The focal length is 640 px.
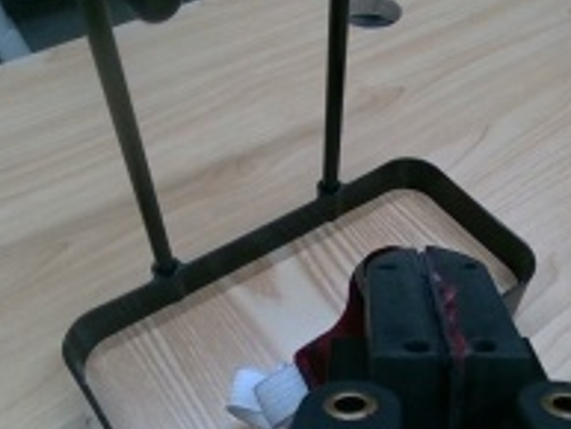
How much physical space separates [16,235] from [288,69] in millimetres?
202

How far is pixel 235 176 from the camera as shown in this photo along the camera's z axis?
37.6cm

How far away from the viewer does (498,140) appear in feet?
1.282

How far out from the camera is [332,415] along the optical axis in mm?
68

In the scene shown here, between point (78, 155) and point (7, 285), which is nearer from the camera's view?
point (7, 285)

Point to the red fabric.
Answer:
[318, 359]

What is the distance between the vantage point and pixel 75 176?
0.380 m

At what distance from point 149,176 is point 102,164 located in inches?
5.98

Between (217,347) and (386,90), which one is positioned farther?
(386,90)

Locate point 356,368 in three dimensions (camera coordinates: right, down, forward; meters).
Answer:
(0.010, 0.021, 0.085)

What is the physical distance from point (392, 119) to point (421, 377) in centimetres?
34.2

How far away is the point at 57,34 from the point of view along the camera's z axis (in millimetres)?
1649

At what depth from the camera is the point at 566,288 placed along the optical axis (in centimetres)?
31.1

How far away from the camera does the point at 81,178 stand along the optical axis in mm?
378

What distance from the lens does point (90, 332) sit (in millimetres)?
283

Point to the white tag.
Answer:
[264,392]

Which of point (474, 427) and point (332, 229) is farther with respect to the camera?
point (332, 229)

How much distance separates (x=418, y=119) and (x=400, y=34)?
3.83 inches

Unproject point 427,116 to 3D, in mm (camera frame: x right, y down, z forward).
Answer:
(91, -62, 407)
